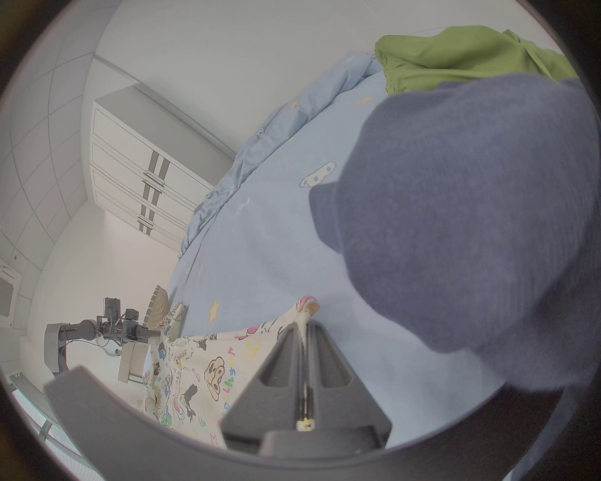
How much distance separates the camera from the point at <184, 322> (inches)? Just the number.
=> 11
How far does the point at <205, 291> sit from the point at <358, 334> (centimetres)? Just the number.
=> 29
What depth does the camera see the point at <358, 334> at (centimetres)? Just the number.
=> 7
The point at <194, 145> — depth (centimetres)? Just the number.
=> 119
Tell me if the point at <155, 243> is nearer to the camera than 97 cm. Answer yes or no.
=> No.
